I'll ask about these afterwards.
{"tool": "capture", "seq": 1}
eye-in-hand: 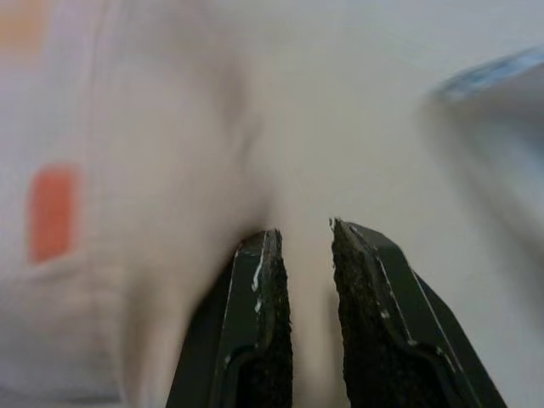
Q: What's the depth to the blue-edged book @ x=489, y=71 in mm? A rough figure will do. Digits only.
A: 168
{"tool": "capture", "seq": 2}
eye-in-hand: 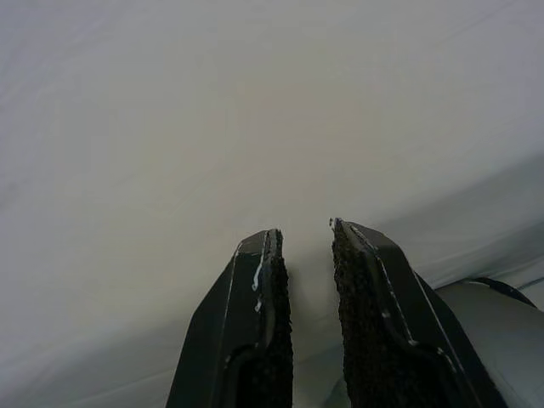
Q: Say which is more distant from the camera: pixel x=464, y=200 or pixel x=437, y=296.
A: pixel x=464, y=200
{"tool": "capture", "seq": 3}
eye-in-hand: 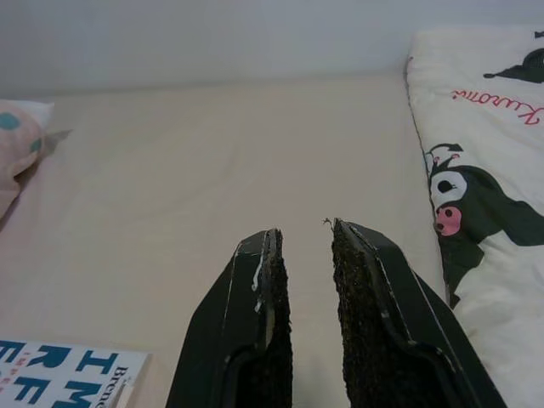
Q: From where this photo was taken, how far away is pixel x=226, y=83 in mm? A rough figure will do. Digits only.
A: 874
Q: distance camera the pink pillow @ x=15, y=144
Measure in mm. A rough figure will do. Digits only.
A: 629
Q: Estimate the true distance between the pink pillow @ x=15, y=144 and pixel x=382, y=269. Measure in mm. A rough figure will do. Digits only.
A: 754
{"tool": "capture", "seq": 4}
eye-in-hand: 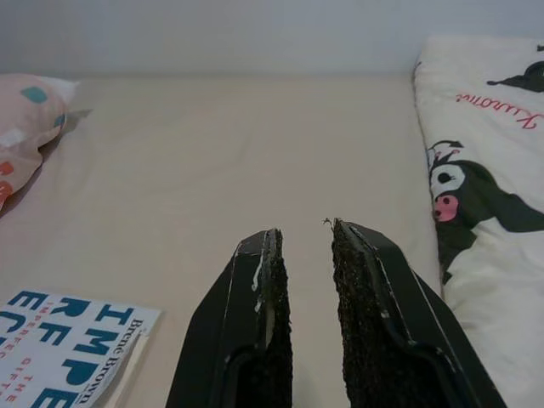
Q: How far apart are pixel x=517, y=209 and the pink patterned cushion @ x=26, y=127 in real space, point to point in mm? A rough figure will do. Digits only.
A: 798
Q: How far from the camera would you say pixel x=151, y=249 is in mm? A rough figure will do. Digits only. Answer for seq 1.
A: 71
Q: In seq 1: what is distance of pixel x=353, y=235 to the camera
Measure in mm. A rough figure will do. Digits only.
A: 86
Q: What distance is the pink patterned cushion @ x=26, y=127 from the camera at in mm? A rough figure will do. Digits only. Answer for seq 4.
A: 631
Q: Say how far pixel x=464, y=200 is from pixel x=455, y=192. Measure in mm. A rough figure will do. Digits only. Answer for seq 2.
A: 6
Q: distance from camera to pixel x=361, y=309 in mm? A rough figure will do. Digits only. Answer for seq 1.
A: 74
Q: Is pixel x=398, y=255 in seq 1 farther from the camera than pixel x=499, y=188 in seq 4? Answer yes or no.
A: No.
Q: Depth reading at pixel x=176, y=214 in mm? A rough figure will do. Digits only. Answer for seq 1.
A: 75
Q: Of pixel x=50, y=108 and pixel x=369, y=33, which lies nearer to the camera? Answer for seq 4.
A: pixel x=50, y=108
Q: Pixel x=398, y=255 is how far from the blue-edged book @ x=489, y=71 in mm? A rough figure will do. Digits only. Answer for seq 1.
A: 145
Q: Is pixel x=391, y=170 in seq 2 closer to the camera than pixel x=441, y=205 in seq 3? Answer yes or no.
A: Yes.
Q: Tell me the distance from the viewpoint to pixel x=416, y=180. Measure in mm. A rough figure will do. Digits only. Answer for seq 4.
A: 558
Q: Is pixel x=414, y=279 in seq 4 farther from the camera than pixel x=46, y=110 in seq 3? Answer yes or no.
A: No.
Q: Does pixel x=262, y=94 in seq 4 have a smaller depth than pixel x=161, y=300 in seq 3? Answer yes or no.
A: No.
